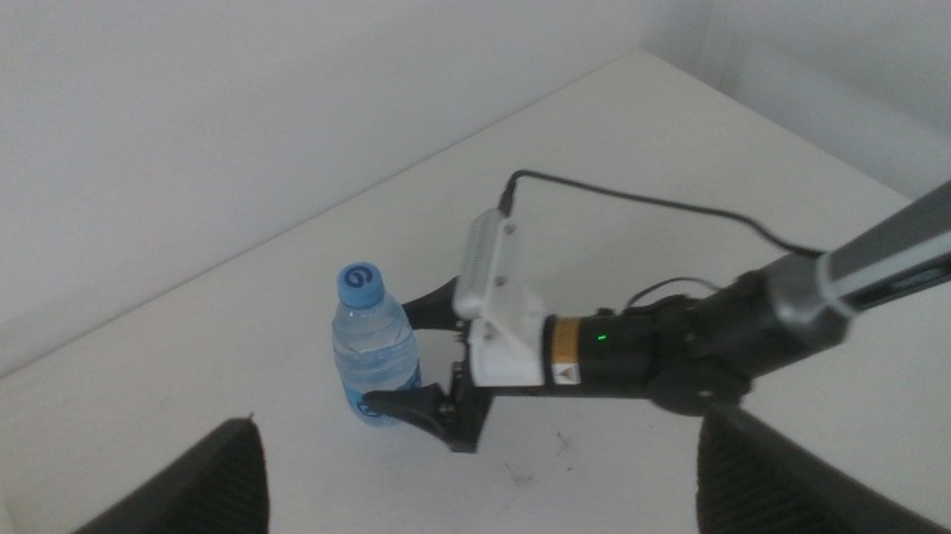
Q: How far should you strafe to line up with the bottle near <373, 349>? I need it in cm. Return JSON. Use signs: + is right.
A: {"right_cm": -6.5}
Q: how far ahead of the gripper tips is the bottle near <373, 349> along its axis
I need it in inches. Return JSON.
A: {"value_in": 14.5}
